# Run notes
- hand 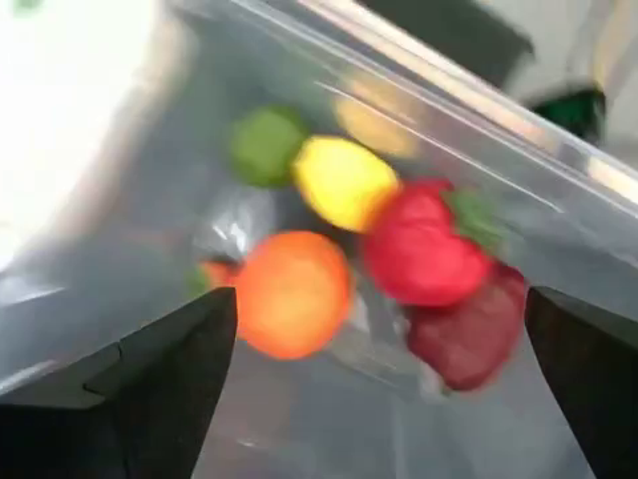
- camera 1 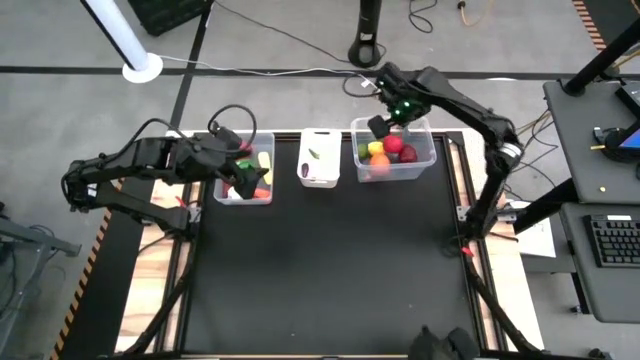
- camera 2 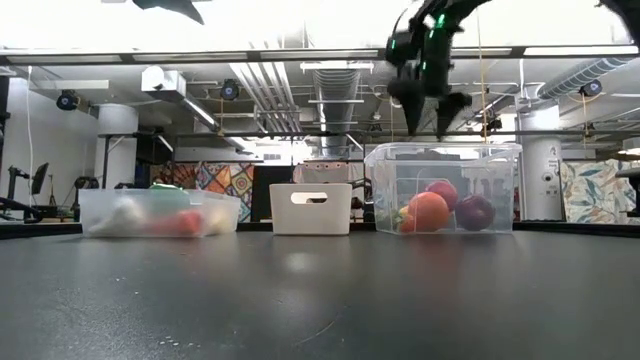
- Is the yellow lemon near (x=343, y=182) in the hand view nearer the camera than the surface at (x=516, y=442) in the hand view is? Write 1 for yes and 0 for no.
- 1
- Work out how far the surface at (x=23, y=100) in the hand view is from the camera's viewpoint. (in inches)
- 11.2 inches
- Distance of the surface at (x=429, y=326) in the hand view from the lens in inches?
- 9.8 inches
